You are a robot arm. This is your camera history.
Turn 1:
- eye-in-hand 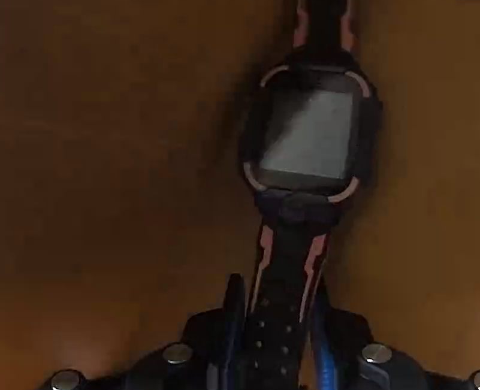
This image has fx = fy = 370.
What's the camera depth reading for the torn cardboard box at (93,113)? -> 8.9 cm
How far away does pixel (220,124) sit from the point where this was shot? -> 13.0 cm
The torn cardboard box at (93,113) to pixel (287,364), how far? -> 8.8 cm
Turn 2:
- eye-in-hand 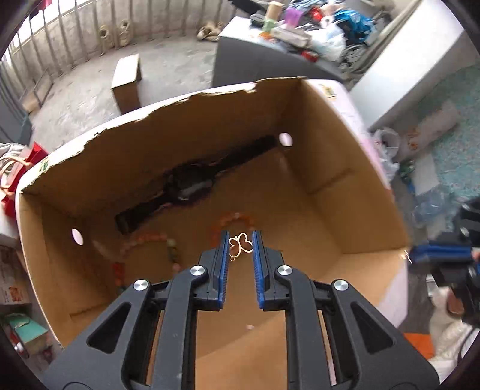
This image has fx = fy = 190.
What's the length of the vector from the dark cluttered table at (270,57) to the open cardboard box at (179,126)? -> 64.3 cm
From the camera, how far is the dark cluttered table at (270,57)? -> 56.3 cm
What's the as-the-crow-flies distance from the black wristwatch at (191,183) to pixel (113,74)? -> 123.7 cm
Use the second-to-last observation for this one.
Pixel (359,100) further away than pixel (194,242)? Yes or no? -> no
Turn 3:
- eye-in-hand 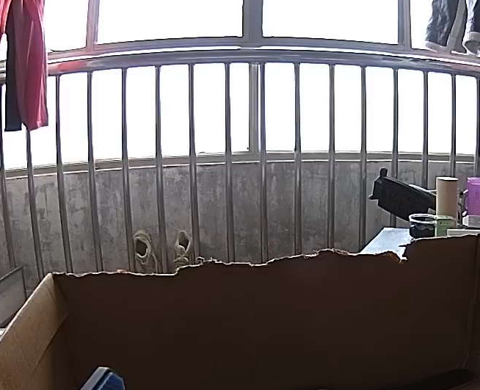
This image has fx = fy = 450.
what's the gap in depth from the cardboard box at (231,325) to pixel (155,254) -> 172.7 cm
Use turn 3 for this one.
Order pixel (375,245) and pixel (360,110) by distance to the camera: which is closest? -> pixel (375,245)
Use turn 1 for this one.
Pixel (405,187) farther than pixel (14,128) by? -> 4.3 cm
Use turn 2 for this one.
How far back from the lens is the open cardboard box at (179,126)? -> 14.7 cm
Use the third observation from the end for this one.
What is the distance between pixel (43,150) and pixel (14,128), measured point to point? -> 1.1 cm
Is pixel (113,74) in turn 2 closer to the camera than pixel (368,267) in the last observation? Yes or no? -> no
